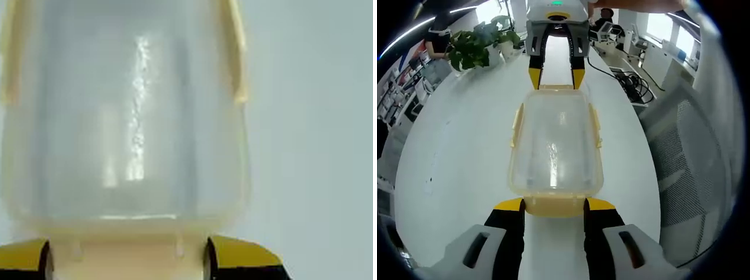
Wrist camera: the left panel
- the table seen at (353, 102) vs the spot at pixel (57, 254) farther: the table seen at (353, 102)
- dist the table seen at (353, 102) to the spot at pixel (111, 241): 263 mm
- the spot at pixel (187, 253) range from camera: 117 mm
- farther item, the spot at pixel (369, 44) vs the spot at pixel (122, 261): the spot at pixel (369, 44)
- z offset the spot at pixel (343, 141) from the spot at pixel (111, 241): 146 mm
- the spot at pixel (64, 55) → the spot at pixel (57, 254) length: 113 mm
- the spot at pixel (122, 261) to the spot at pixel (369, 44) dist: 341 mm
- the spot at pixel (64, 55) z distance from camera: 163 mm
